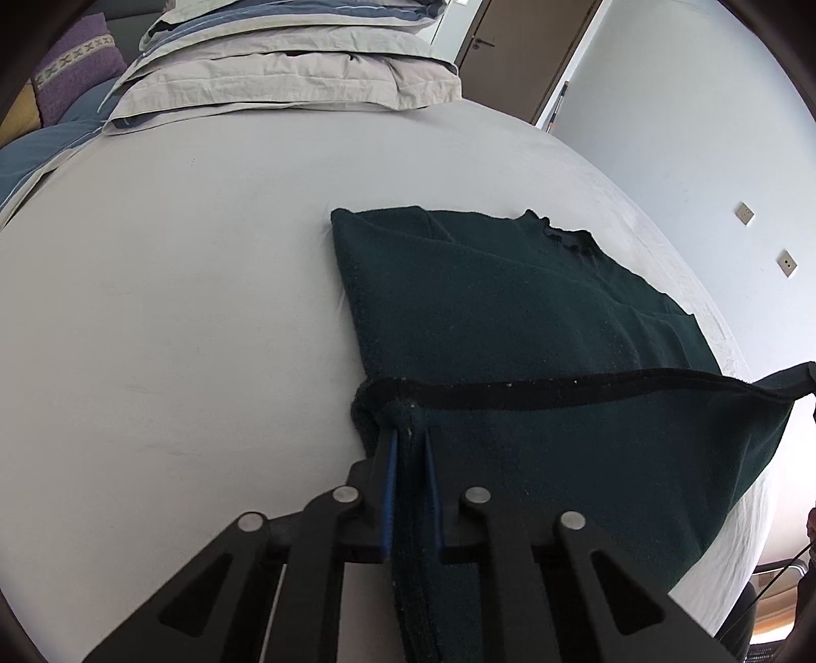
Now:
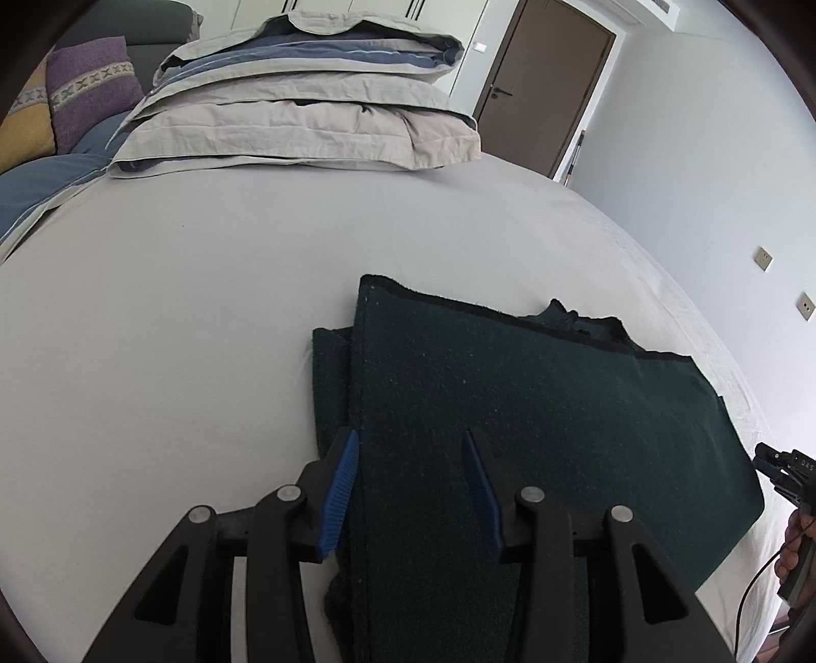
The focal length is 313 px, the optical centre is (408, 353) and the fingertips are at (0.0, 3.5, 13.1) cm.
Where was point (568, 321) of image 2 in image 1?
[541, 226]
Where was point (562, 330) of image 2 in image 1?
[535, 235]
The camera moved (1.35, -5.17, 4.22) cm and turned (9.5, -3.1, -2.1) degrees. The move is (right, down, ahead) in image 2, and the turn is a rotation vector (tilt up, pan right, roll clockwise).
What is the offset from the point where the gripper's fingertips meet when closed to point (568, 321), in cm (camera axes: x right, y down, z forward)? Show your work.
Match in image 1: (541, 226)
Lens distortion: too large to triangulate
Depth by eye ≈ 26.8 cm
Right of the camera ≈ 15.2 cm
Down from the camera ≈ -3.1 cm
Offset = (right, down, depth) - fingertips = (15.2, -3.1, 26.8) - (0.0, 3.5, 13.1) = (15.2, -6.6, 13.7) cm
Would the fingertips close on that exact spot? no
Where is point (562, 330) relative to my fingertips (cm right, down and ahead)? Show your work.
Match in image 1: (535, 235)
Lens distortion: too large to triangulate
Depth by eye ≈ 25.8 cm
Right of the camera ≈ 13.9 cm
Down from the camera ≈ -2.1 cm
Offset = (right, down, depth) - fingertips = (13.9, -2.1, 25.8) - (0.0, 3.5, 13.1) = (13.9, -5.6, 12.7) cm
Would the fingertips close on that exact spot? no
